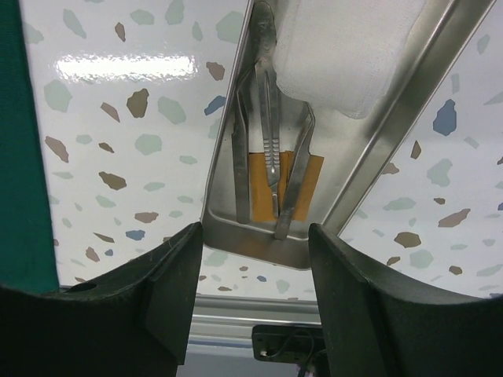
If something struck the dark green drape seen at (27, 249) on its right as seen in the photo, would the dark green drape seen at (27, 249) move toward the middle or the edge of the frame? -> the edge
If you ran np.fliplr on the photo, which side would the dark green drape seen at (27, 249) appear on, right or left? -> right
